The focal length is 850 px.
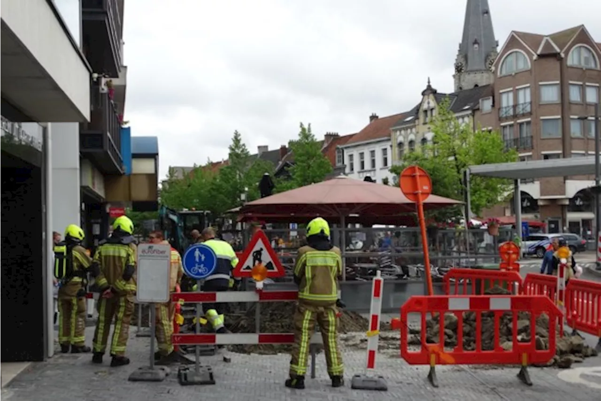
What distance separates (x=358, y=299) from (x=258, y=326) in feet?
18.7

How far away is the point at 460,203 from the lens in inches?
652

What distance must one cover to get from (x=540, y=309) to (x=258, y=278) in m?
3.08

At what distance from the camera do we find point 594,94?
66438 mm

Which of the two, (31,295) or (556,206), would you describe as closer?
(31,295)

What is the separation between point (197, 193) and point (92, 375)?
56031mm

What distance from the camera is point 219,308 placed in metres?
13.5

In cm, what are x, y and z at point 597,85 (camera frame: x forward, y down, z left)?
(6656, -897, -2317)

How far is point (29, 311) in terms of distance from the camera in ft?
33.9

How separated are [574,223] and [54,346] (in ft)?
193

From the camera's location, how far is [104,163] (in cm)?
2422

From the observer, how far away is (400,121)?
79.4 metres

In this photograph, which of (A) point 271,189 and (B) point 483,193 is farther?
(B) point 483,193

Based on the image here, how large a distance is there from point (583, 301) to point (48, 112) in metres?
7.61

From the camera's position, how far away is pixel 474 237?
1702 cm

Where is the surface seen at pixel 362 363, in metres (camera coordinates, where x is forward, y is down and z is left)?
(10.52, 2.01, -0.76)

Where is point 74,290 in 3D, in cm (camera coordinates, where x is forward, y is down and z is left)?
(1120, 119, 296)

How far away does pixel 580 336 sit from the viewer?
449 inches

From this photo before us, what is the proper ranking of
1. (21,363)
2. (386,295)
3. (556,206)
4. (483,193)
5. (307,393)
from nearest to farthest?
1. (307,393)
2. (21,363)
3. (386,295)
4. (483,193)
5. (556,206)

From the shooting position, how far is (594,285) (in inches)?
451

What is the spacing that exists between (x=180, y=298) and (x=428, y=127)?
66807mm

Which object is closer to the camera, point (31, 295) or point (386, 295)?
point (31, 295)

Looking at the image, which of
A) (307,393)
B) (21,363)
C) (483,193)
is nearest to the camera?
(307,393)
